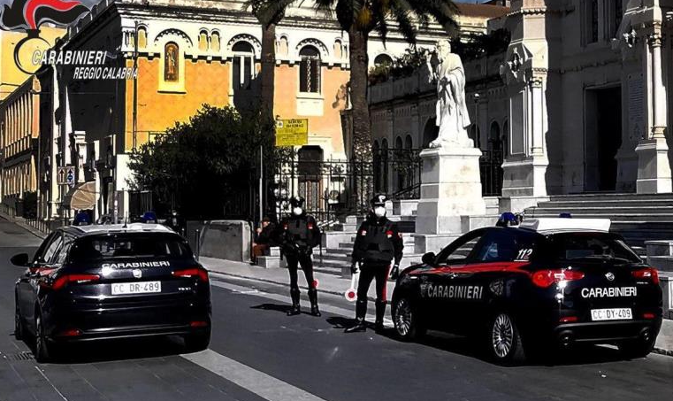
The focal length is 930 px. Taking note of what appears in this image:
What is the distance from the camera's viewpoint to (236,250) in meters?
30.8

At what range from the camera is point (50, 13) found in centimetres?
5802

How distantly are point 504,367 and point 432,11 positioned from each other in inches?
948

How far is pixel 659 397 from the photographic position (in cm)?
843

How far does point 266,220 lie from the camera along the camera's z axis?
1169 inches

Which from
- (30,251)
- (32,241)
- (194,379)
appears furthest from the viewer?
(32,241)

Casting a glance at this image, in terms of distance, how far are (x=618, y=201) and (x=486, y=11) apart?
128 ft

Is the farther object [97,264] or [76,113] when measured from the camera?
[76,113]

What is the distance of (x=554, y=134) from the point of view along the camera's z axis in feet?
87.7

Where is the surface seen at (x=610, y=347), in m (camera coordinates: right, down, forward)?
(3.39, 1.81, 11.45)

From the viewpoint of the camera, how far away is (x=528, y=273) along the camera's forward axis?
9819 millimetres

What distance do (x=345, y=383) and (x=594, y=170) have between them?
1844 cm

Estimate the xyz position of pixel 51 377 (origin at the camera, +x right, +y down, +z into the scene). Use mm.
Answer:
(-2958, 1837, 9696)

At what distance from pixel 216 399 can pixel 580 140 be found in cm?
1979

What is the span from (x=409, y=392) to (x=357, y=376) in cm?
99

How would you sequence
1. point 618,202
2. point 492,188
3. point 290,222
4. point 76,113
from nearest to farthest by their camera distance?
point 290,222, point 618,202, point 492,188, point 76,113

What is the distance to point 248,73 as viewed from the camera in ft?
167

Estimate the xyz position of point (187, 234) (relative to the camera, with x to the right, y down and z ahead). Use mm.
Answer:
(-5713, 1292, 35775)

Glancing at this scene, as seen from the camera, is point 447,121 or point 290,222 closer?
point 290,222

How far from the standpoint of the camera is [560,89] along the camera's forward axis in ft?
87.7

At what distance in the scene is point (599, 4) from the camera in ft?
83.2

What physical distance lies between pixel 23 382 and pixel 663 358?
7.06 m

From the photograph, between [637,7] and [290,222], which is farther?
[637,7]
